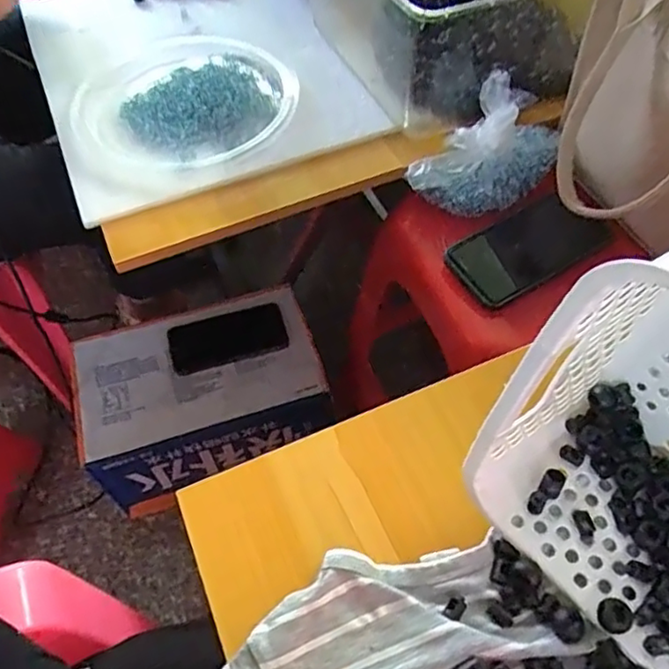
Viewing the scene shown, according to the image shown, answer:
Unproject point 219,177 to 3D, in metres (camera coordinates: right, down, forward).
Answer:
(-0.114, -0.156, 0.606)

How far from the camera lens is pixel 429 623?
33.9cm

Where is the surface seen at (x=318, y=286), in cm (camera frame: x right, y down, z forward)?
(-2.7, -8.0, 102.0)

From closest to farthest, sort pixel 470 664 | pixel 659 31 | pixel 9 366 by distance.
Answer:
pixel 470 664, pixel 659 31, pixel 9 366

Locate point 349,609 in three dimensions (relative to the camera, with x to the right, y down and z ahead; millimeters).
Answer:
(9, 156, 346)

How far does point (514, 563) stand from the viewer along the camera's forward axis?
1.152 ft

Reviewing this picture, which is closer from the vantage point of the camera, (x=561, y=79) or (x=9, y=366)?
(x=561, y=79)

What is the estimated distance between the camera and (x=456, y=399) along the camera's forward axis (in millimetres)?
426

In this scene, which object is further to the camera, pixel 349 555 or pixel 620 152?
pixel 620 152

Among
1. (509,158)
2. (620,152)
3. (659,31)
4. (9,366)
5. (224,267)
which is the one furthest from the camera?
(9,366)

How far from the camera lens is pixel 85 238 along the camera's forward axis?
0.789 m

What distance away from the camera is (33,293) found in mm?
797

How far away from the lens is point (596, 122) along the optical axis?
1.797 feet

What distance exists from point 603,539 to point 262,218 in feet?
1.330

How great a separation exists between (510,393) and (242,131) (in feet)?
1.462

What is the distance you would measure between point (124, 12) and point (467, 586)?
0.800 metres

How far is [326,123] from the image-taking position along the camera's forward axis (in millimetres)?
680

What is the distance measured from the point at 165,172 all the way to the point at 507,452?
43.1cm

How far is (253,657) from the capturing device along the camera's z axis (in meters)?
0.333

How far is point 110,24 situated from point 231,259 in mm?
355

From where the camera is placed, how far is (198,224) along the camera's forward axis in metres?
0.654

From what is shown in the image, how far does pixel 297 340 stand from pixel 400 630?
575 millimetres

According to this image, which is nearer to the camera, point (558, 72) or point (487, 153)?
point (487, 153)
